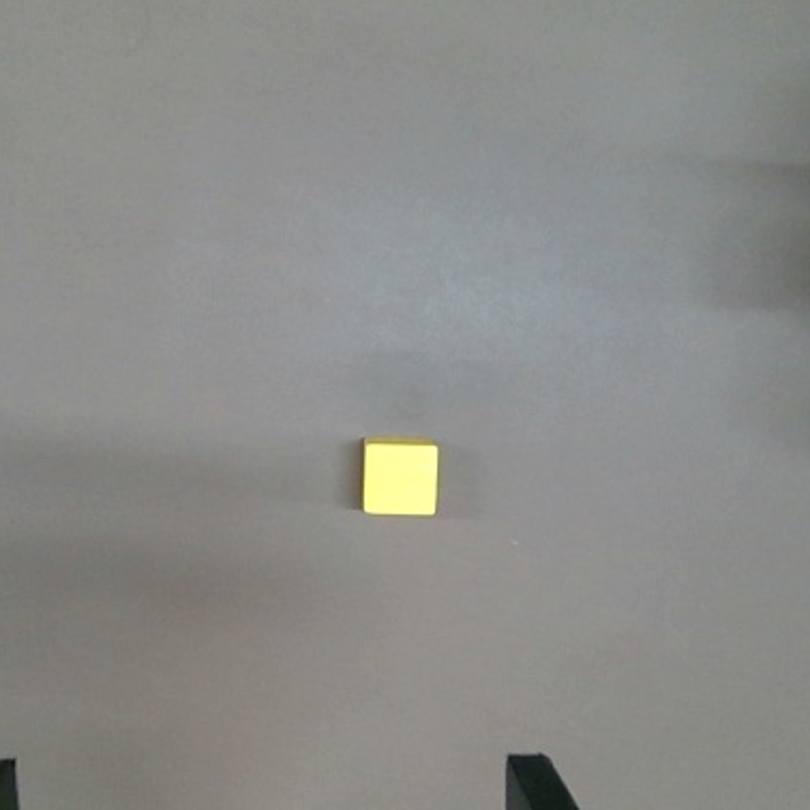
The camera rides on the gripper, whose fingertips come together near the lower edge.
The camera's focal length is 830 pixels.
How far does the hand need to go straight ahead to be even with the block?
41.8 centimetres
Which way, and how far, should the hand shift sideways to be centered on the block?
Right: 7.3 centimetres
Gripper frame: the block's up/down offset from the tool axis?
Up: 0.6 centimetres
